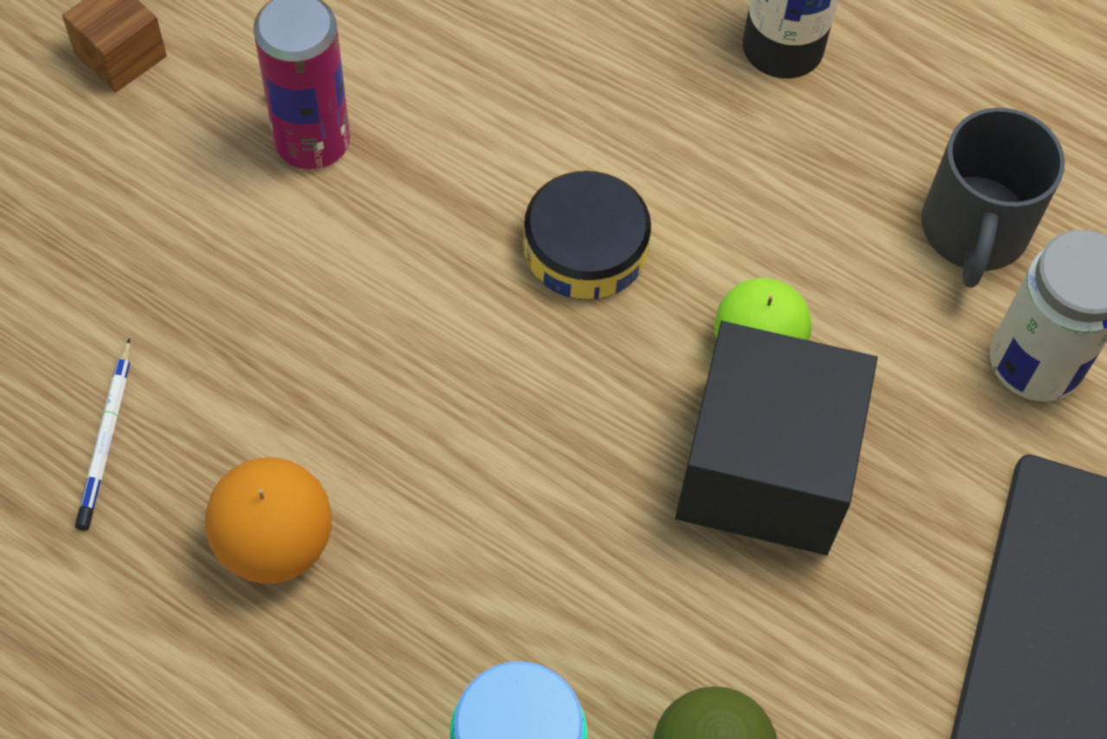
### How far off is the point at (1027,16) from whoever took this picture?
Approximately 1365 millimetres.

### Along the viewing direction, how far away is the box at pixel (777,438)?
Approximately 1110 millimetres.

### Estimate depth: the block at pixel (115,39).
Approximately 1274 millimetres.

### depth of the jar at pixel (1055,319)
Approximately 1130 millimetres.

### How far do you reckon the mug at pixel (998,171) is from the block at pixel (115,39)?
Approximately 615 millimetres.

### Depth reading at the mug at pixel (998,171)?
Approximately 1283 millimetres.

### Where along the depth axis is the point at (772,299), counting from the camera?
Approximately 1184 millimetres.

